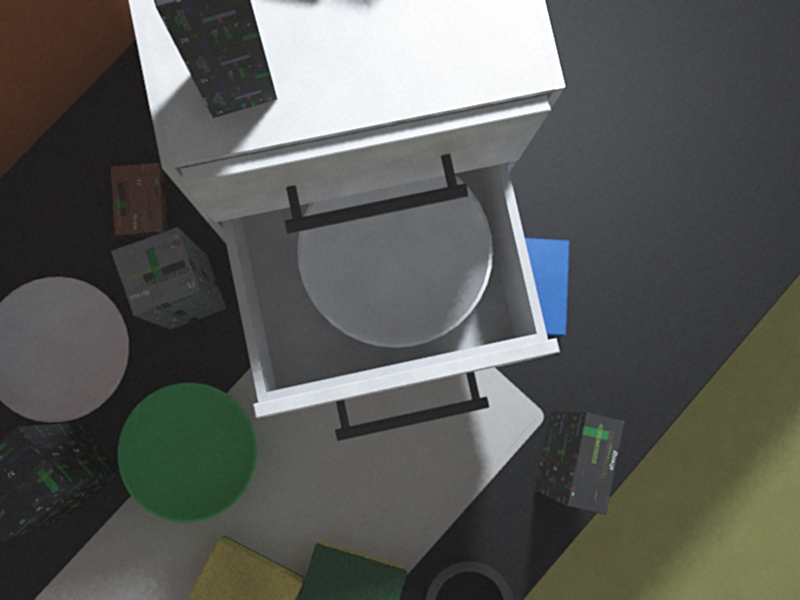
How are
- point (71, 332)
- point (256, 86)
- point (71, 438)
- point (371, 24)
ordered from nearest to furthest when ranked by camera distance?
point (256, 86) → point (371, 24) → point (71, 438) → point (71, 332)

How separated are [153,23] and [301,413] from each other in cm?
55.6

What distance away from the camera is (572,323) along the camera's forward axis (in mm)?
1159

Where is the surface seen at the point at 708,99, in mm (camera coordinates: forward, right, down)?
(1193, 372, -242)

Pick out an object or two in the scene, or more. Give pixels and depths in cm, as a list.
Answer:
- box [580, 459]: 96.0 cm

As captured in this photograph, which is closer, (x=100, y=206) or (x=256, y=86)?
(x=256, y=86)

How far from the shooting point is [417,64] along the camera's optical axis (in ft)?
2.26

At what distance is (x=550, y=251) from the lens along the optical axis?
113.0cm

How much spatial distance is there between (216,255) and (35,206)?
0.22m

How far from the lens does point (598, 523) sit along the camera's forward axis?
6.348 feet

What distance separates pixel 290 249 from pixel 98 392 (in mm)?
304

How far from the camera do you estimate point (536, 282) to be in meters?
1.12

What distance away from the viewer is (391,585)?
1089 mm

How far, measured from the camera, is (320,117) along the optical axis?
0.68 metres

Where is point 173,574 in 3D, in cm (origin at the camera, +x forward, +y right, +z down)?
(111.0, -25.4, 30.8)

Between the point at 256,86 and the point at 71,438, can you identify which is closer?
the point at 256,86

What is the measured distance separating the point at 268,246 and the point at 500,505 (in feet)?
1.34

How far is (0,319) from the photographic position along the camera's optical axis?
3.639 ft
